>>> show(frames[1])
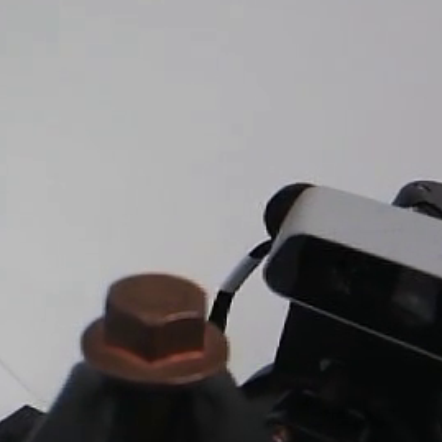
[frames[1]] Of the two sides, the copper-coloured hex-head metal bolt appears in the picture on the left.
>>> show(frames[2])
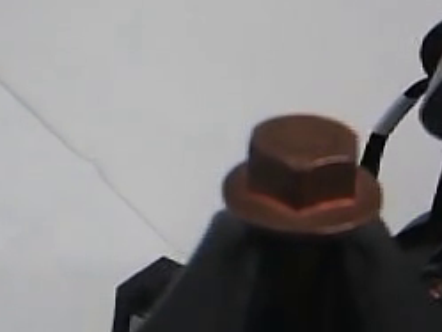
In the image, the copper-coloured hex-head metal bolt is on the right.
